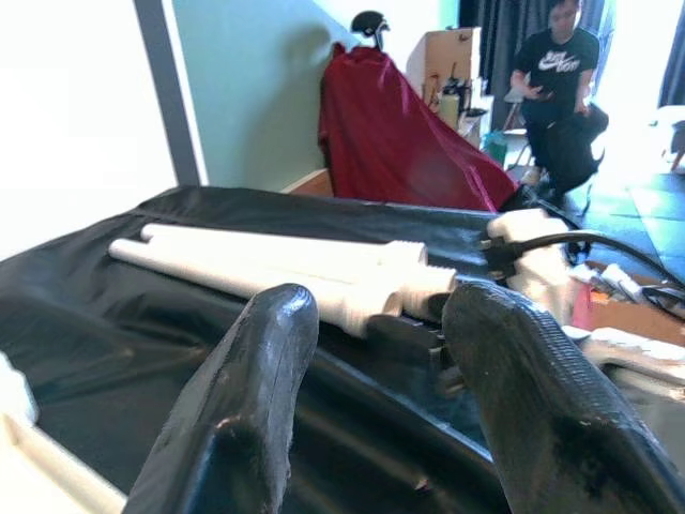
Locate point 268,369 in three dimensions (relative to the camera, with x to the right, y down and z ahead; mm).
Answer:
(-12, 17, 66)

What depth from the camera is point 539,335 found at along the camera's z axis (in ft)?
0.231

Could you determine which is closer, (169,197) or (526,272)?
(526,272)

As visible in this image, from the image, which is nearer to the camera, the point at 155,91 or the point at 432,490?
the point at 432,490

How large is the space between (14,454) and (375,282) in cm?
28.7

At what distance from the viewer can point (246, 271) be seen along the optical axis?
463 mm

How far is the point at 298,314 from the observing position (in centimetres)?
8.6

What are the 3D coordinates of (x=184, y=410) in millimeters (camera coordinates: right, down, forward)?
(-24, 22, 63)

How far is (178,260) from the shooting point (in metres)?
0.530

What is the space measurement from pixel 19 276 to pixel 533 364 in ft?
2.225

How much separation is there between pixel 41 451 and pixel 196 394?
0.313m

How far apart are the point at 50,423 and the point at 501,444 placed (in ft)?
1.333

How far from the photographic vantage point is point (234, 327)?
0.258 feet

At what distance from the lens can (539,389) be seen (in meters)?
0.065

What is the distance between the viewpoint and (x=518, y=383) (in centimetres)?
7.0

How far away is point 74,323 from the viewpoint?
0.494 metres

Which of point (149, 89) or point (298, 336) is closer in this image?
point (298, 336)
